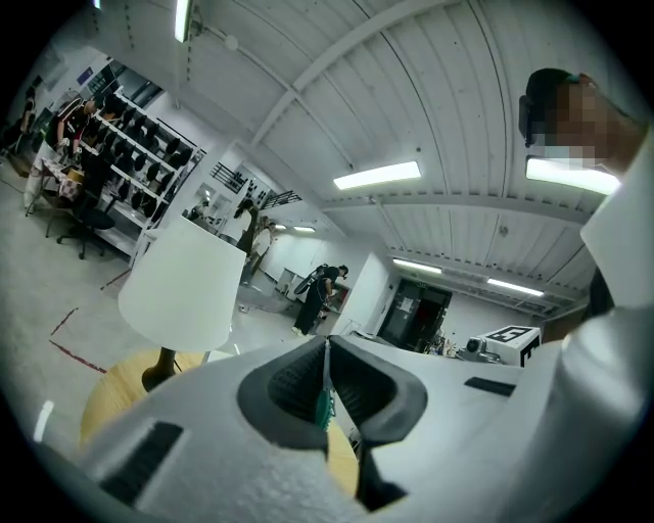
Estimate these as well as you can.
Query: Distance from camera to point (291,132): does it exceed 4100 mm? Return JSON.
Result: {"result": false}
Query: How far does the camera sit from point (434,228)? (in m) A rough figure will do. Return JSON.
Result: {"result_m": 2.58}
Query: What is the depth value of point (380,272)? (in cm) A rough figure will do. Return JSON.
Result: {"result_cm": 435}
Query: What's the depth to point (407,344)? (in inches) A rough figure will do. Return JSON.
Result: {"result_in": 175}
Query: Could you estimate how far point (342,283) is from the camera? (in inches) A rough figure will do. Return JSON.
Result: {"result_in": 154}
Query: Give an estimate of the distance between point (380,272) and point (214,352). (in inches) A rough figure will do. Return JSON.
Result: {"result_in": 173}
